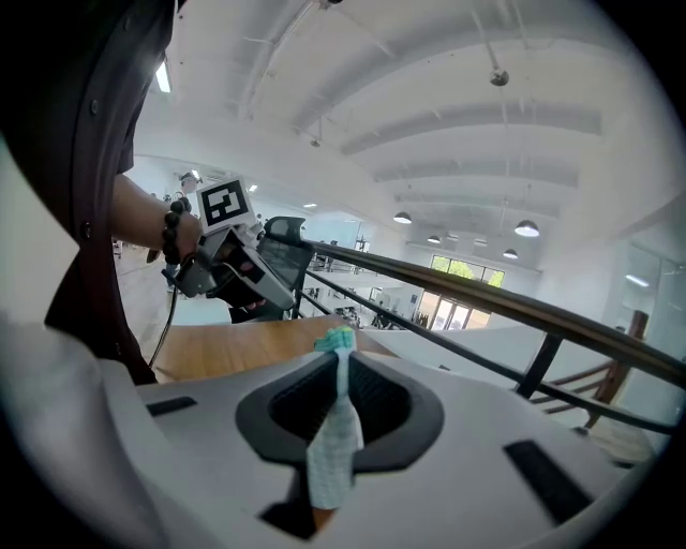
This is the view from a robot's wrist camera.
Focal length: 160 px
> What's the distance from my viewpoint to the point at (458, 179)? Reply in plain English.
Roughly 341 cm from the viewpoint.
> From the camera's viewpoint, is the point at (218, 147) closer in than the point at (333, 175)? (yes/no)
Yes.
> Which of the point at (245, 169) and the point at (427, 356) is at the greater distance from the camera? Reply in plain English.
My answer is the point at (245, 169).
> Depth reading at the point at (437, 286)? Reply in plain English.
Close to 51 cm.
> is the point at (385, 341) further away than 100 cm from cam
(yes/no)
Yes.
